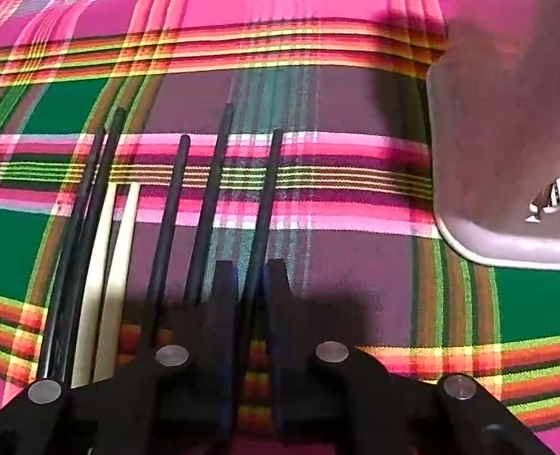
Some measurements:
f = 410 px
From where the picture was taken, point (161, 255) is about 13.6 centimeters away.
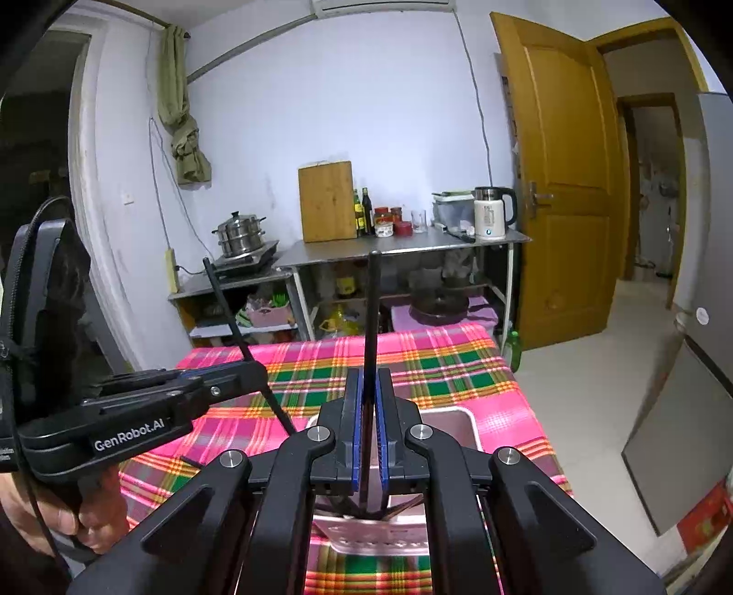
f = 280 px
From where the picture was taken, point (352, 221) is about 150.4 centimeters away.
